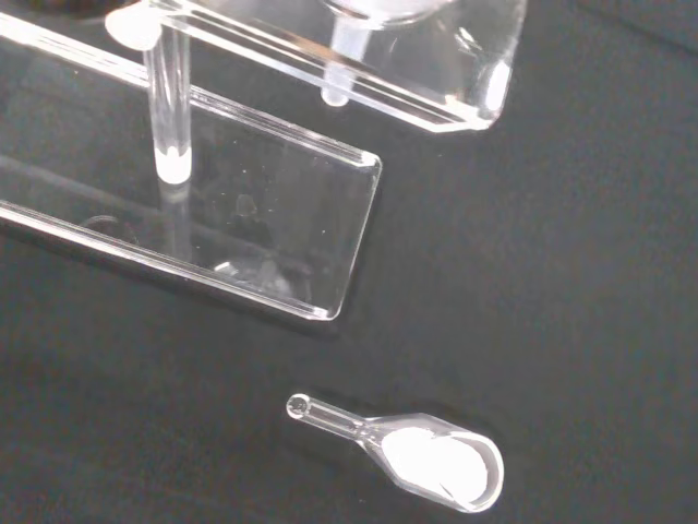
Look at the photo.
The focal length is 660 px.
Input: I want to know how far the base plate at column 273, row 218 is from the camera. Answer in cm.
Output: It's 34.0 centimetres away.
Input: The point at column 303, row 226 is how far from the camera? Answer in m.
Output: 0.343 metres or so.
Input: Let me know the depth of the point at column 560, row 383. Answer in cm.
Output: The point at column 560, row 383 sits about 35.2 centimetres away.
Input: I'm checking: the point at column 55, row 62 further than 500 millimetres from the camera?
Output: no
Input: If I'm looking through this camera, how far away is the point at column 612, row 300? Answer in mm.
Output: About 374 millimetres.
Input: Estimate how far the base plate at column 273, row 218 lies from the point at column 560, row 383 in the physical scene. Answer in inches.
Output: Approximately 6.8 inches.
